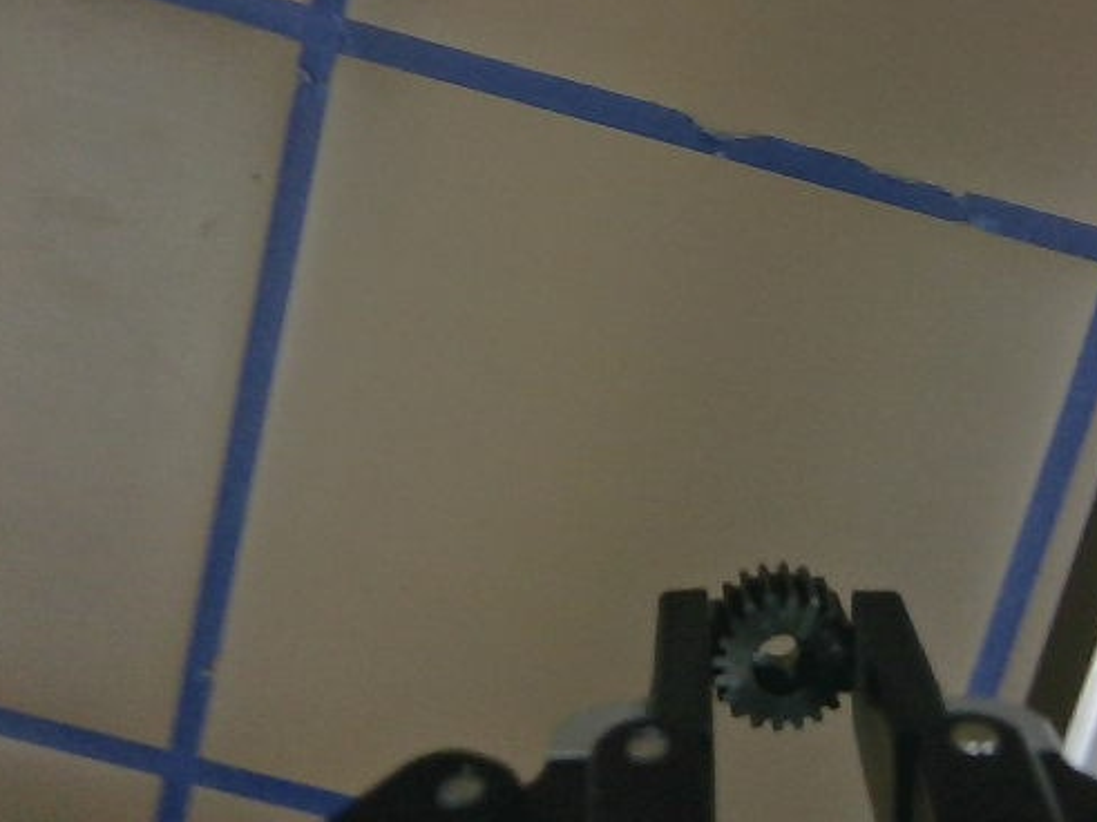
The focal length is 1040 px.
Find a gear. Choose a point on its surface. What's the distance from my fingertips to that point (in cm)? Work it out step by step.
Where the fingertips would meet: at (780, 659), depth: about 16.0 cm
Gear: at (780, 626), depth: about 14.3 cm
Ahead = object depth - fingertip depth = 14.3 - 16.0 = -1.7 cm
Right of the fingertips: about -0.1 cm
Down from the fingertips: about -1.1 cm
Straight-line distance = sqrt(ahead^2 + right^2 + down^2) = sqrt((-1.7)^2 + (-0.1)^2 + (-1.1)^2) = 2.0 cm
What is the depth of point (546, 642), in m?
0.332
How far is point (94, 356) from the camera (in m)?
0.315
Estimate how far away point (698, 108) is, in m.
0.302
